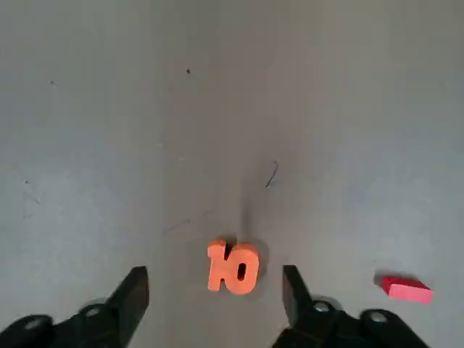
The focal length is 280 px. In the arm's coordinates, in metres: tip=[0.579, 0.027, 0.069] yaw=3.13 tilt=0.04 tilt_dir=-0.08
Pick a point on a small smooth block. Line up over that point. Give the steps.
Small smooth block: at (411, 290)
Going straight down, the gripper lands at: (225, 235)
Offset right in the picture ~ 0.140 m
Offset up in the picture ~ -0.039 m
Picture right, in the arm's axes = (cos(yaw), sin(yaw)) = (cos(3.13), sin(3.13)) = (-1.000, 0.012)
Picture up, in the arm's axes = (-sin(yaw), cos(yaw)) = (-0.012, -1.000)
Move = offset right * picture right + offset up * picture up = 0.140 * (-1.000, 0.012) + (-0.039) * (-0.012, -1.000) = (-0.140, 0.041) m
New position = tip + move = (0.579, 0.027) + (-0.140, 0.041) = (0.439, 0.068) m
Length of the move = sqrt((-0.140)**2 + 0.041**2) = 0.146 m
Lined up already (within 0.02 m)? 0.146 >= 0.02, so no
